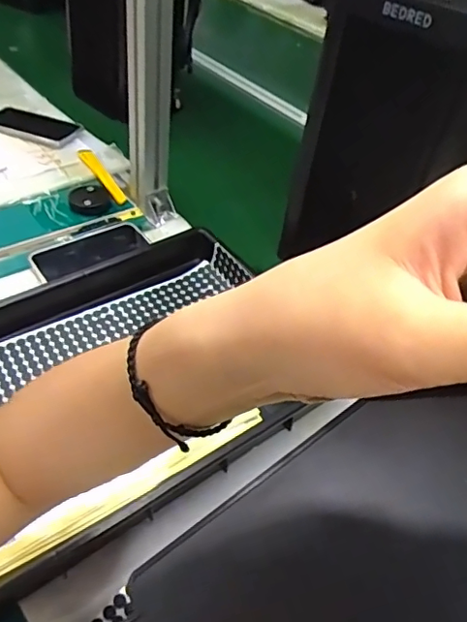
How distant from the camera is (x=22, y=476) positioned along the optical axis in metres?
0.298

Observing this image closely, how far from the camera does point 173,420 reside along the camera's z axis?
0.748 ft

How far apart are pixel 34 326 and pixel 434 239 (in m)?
0.537

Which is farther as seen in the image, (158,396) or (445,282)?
(158,396)

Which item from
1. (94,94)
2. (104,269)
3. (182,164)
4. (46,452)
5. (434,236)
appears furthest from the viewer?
(182,164)

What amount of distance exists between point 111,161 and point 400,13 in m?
0.515

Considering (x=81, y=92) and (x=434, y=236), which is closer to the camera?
(x=434, y=236)

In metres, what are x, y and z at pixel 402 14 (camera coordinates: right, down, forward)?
(0.155, -0.272, 0.507)

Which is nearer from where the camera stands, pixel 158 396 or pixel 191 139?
pixel 158 396

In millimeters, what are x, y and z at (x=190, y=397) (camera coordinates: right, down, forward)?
(-17, 34, 212)

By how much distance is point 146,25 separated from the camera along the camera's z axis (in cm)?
65.6

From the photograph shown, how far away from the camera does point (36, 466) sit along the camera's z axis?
0.964ft

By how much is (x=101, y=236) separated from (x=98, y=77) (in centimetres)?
40.3

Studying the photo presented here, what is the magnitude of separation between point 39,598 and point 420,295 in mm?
418

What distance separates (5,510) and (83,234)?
1.678 ft

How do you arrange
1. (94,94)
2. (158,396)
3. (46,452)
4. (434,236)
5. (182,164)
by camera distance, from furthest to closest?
(182,164), (94,94), (46,452), (158,396), (434,236)

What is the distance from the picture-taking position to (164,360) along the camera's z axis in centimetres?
20.5

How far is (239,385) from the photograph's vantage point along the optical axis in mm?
191

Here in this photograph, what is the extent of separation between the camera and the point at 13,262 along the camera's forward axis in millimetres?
704

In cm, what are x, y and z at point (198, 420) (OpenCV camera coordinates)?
(-1.5, 4.5, 22.7)

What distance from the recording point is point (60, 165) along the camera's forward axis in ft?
2.916

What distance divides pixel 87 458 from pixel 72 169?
0.682m

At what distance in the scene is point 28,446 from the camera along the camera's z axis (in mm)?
290
